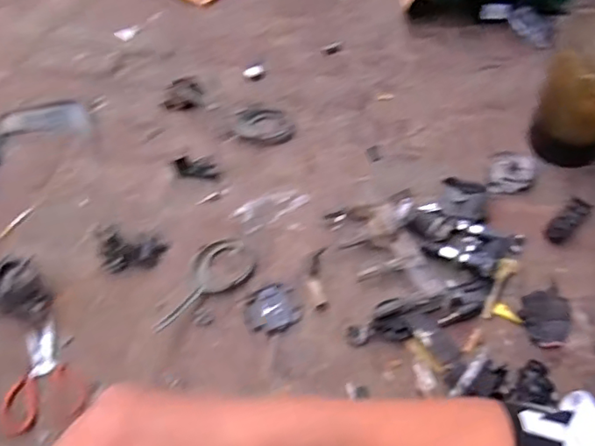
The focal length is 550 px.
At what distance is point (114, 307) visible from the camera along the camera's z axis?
3.346 feet

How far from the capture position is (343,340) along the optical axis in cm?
94.7

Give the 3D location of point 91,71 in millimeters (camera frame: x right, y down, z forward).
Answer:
(-478, -351, 1411)

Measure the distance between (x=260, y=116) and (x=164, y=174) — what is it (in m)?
0.247

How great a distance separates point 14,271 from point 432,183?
0.799 meters

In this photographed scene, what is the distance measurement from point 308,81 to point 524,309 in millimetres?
733

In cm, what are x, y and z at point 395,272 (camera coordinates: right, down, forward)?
(18.2, 9.1, 99.0)

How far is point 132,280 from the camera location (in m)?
1.053

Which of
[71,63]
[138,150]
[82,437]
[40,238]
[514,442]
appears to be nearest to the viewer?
[82,437]

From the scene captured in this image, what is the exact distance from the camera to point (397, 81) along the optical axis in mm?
1347

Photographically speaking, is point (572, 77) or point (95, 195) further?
point (95, 195)

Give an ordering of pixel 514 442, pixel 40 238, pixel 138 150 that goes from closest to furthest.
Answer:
1. pixel 514 442
2. pixel 40 238
3. pixel 138 150

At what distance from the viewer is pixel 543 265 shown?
1004mm

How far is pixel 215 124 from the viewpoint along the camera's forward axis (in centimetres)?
124.4

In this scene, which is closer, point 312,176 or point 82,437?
point 82,437

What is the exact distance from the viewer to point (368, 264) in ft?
3.322

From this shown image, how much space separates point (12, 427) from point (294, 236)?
574 mm

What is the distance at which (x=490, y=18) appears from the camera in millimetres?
1386

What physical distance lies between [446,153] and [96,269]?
0.733m

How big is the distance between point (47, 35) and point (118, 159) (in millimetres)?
462

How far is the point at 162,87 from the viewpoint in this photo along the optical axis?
4.328 ft

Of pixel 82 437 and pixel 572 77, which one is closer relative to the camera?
pixel 82 437

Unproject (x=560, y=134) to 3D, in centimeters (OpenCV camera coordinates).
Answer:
(52.5, -17.6, 106.5)
